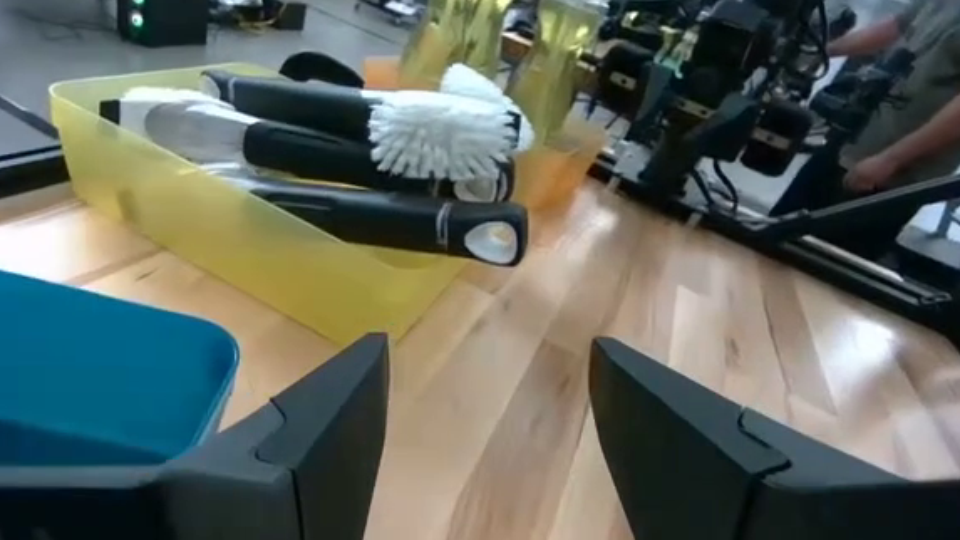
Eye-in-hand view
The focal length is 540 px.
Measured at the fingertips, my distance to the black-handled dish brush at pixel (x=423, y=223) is 18 centimeters.
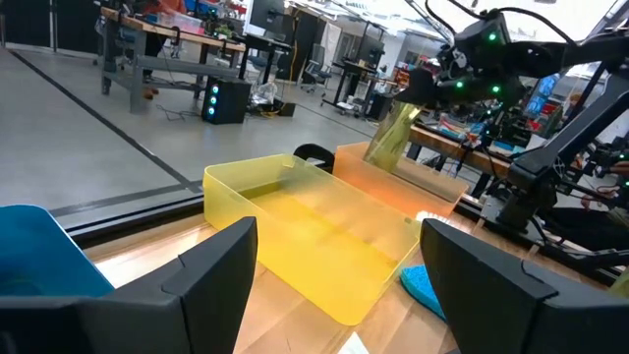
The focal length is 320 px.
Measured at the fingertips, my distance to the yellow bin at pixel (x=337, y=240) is 36 centimeters.
